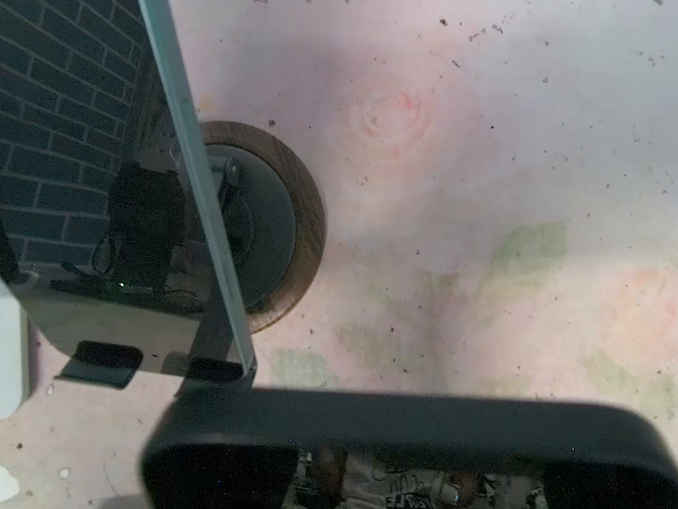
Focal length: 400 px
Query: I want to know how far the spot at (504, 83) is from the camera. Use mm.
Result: 185 millimeters.
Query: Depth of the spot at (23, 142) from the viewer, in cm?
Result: The camera is 10.0 centimeters from the spot at (23, 142).
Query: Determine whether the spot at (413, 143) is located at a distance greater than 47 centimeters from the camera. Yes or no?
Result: no
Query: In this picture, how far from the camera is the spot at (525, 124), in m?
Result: Estimated at 0.184 meters.
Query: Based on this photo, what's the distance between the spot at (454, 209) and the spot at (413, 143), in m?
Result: They're about 0.036 meters apart.
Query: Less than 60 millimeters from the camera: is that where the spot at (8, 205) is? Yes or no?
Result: no
